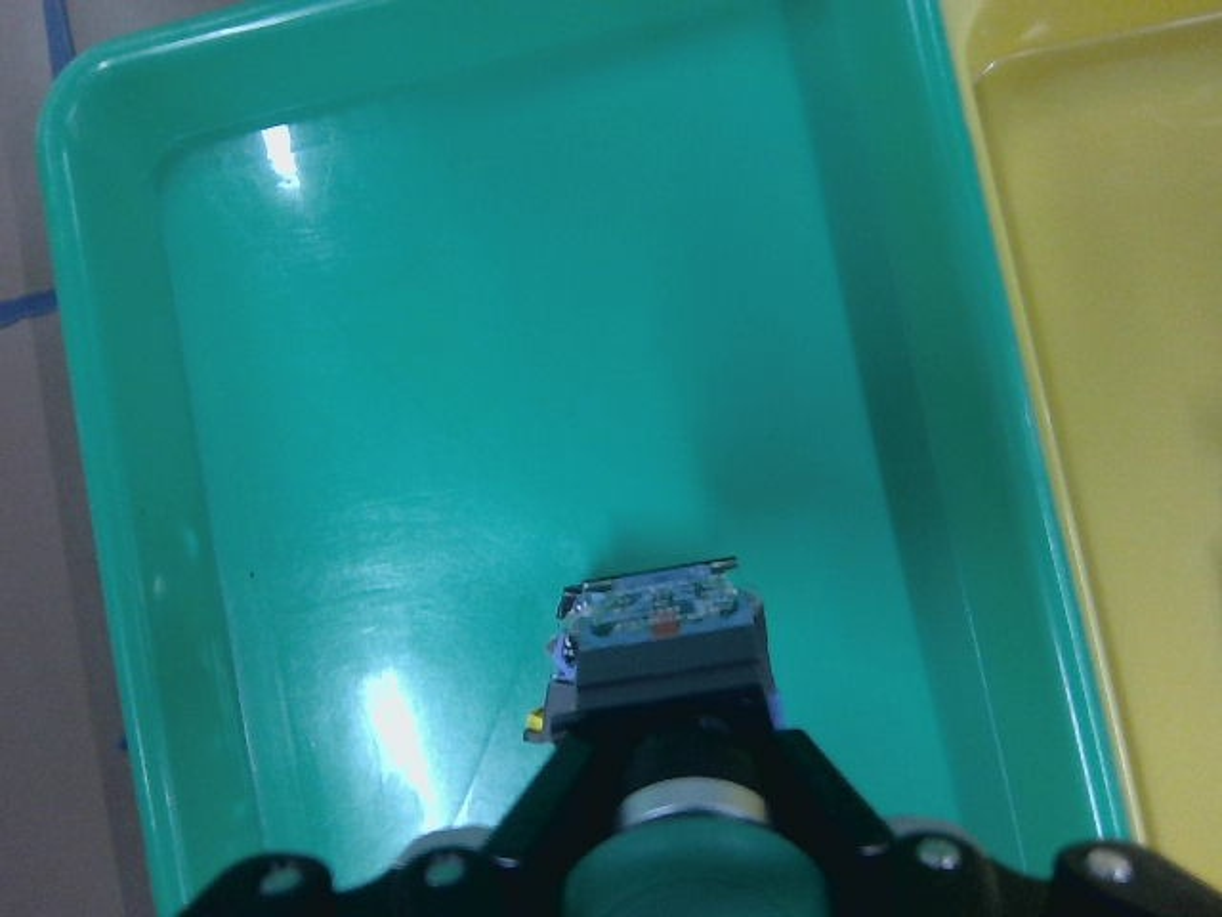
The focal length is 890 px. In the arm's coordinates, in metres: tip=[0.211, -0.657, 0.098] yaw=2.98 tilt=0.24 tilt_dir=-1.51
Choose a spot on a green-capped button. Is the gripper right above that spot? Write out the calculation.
Green-capped button: at (661, 642)
Where the gripper would land: (676, 700)
Gap right in the picture ≈ -0.002 m
Gap up in the picture ≈ 0.025 m
Picture right, in the arm's axes = (cos(yaw), sin(yaw)) = (cos(2.98), sin(2.98)) = (-0.987, 0.161)
Picture up, in the arm's axes = (-sin(yaw), cos(yaw)) = (-0.161, -0.987)
Move = gap right × picture right + gap up × picture up = -0.002 × (-0.987, 0.161) + 0.025 × (-0.161, -0.987) = (-0.002, -0.025) m
New position = tip + move = (0.211, -0.657) + (-0.002, -0.025) = (0.209, -0.682) m
Length of the move = √((-0.002)² + (-0.025)²) = 0.025 m
Lined up (within 0.02 m)? 0.025 ≥ 0.02, so no
